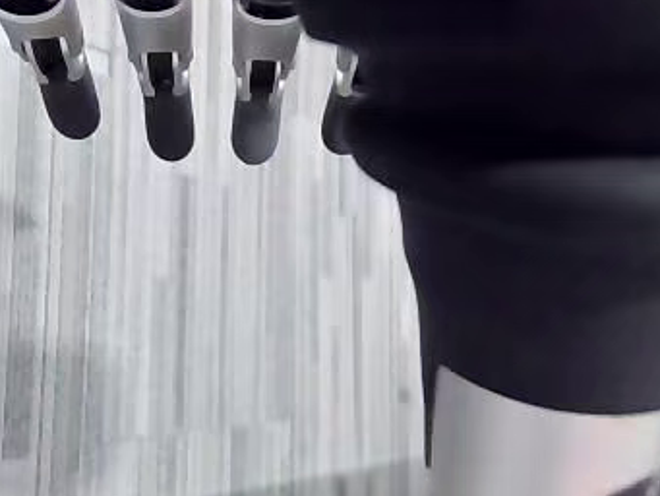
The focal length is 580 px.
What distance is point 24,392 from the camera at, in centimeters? Roughly 60.1 cm from the viewpoint.
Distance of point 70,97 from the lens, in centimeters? Roughly 15.5 cm.
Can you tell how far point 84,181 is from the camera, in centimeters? Depth: 65.8 cm.
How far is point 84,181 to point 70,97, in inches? 21.6 in
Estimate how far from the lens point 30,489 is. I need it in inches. Depth: 23.7 in.
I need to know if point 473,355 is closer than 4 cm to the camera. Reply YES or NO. NO
